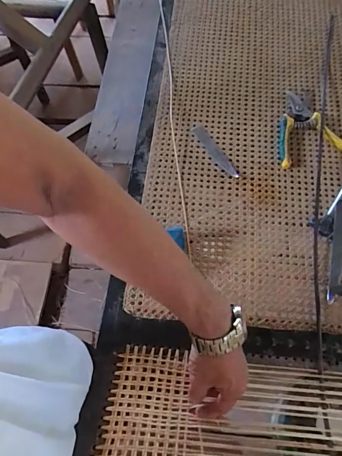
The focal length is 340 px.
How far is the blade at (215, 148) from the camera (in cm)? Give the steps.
Opposite edges: (194, 126), (236, 179)
Actual size ≈ 13.1 cm
Apparent size = √((236 - 194)² + (179 - 126)²) = 68 px
Depth = focal length × actual size / apparent size = 340 × 13.1 / 68 = 65.5 cm
